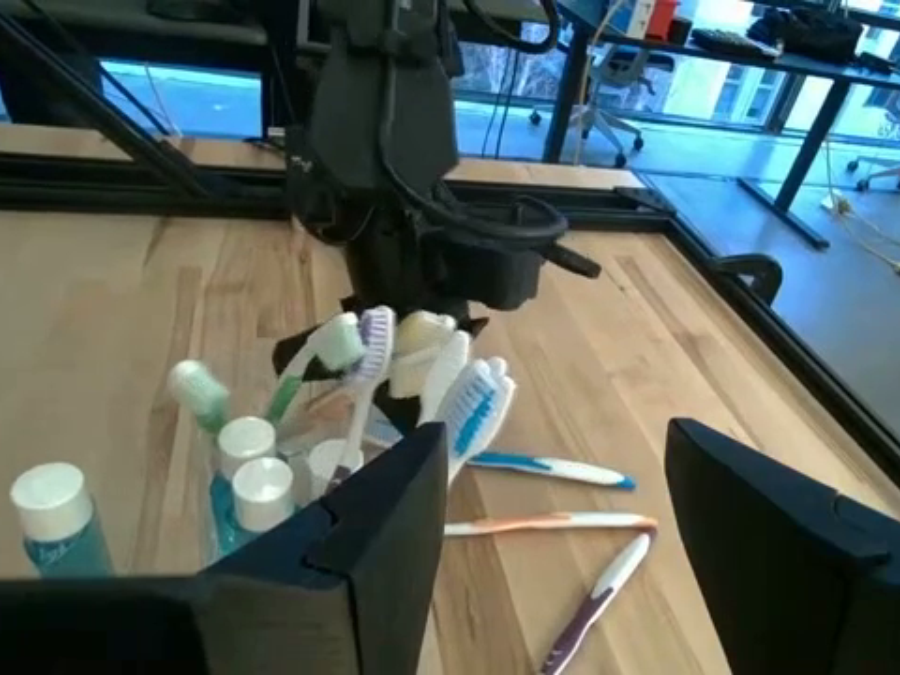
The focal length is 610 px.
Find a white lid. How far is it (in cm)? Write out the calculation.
Location: (49, 494)
Opposite edges: (40, 465), (64, 536)
Apparent size = √((64 − 40)² + (536 − 465)²) = 75 px
True size ≈ 2.8 cm
Depth = focal length × true size / apparent size = 610 × 2.8 / 75 = 22.8 cm
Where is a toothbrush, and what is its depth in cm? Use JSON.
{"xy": [623, 565], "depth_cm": 34.7}
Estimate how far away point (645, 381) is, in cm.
49.4
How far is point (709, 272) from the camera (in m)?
0.651
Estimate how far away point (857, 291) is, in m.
2.712
